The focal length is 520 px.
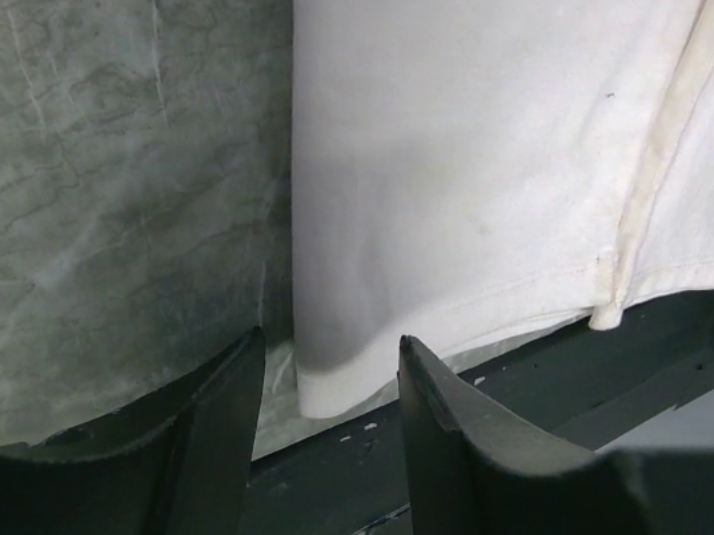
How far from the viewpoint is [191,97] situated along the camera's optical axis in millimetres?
111

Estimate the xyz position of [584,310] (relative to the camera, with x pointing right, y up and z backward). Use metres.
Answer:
(0.098, -0.019, -0.225)

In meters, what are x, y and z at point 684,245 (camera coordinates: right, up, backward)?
(0.145, 0.010, -0.231)

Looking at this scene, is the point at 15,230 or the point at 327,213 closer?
the point at 15,230

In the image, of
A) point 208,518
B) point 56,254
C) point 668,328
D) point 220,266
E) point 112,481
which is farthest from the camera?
point 668,328

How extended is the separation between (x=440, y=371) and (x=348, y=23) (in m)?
0.081

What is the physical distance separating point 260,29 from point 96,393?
101 millimetres

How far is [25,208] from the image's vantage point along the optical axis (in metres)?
0.107

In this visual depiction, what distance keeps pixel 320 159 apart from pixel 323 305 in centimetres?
4.2

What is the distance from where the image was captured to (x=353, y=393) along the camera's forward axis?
17.0 centimetres

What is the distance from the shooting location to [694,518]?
3.0 cm

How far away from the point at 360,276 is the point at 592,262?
100 millimetres

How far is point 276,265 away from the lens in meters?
0.144

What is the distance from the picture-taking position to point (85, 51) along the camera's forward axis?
98mm

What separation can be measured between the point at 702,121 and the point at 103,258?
21.8 cm

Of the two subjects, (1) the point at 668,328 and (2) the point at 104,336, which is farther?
(1) the point at 668,328

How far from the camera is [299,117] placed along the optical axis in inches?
4.93

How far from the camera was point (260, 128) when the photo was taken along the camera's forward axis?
0.400 feet

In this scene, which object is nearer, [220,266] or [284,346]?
[220,266]

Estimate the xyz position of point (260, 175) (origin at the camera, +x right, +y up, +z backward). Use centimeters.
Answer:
(-2.4, 2.3, -12.8)

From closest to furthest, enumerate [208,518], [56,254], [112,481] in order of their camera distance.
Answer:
[112,481] < [208,518] < [56,254]

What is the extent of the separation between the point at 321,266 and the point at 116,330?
0.183 feet

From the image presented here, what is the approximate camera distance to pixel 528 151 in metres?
0.165
